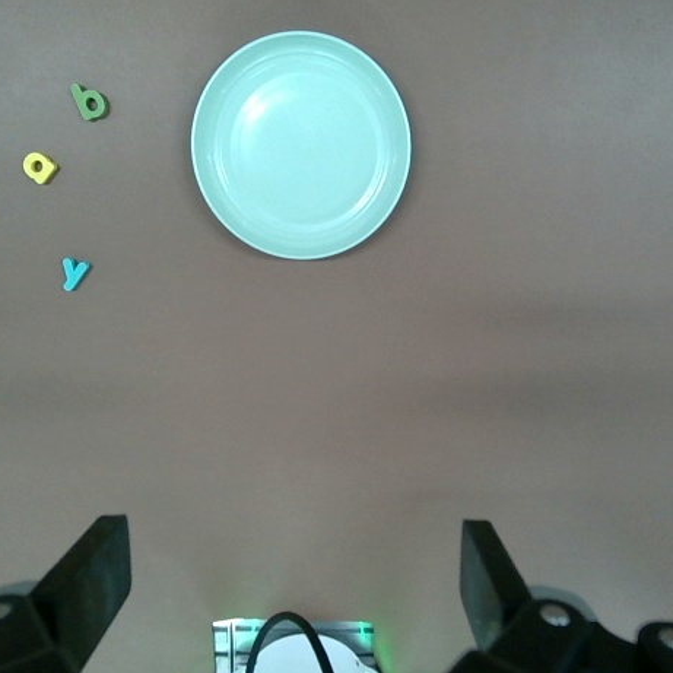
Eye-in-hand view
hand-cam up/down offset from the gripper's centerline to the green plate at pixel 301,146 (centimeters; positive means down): -18.4
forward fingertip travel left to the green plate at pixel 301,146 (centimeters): 38.7
